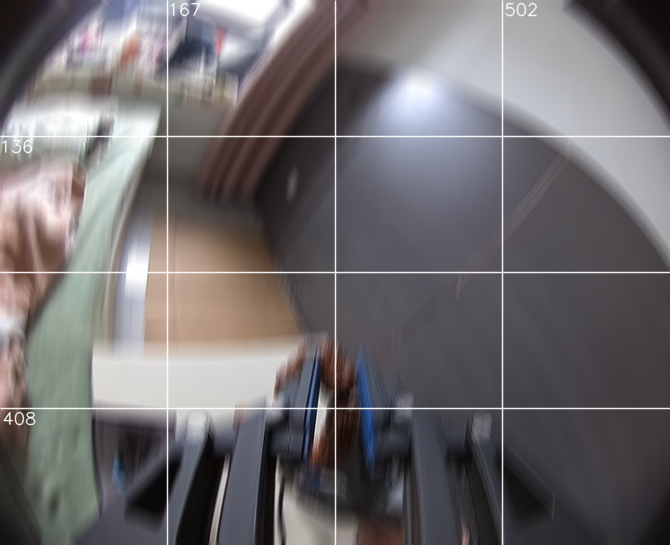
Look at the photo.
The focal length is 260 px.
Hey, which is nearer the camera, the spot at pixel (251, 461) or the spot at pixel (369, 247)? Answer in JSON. {"result": "spot at pixel (251, 461)"}
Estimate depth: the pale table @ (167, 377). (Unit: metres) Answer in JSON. {"result_m": 0.291}
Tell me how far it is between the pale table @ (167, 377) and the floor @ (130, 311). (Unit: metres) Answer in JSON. {"result_m": 0.641}
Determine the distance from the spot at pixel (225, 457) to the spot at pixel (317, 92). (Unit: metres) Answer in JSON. {"result_m": 1.782}
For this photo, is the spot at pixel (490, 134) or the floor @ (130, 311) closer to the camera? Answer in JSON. {"result": "spot at pixel (490, 134)"}
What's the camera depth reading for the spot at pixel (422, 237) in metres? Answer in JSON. {"result_m": 0.768}
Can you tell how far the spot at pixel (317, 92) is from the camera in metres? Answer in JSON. {"result_m": 1.272}
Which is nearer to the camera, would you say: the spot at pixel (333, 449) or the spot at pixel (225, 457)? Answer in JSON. {"result": "spot at pixel (225, 457)"}
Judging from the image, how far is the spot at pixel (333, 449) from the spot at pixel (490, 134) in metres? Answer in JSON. {"result_m": 0.884}
